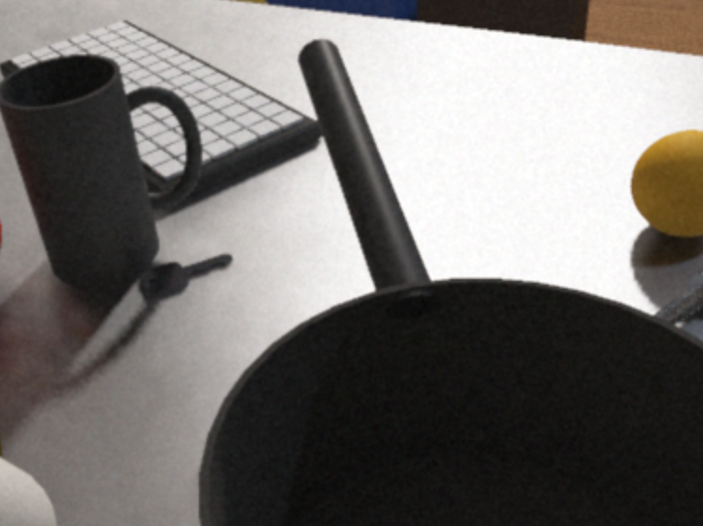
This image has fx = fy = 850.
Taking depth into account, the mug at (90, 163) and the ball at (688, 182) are 30.5cm apart.
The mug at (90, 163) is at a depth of 43.2cm.
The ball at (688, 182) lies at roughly 45.1cm from the camera.
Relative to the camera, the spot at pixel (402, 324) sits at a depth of 32.0cm.
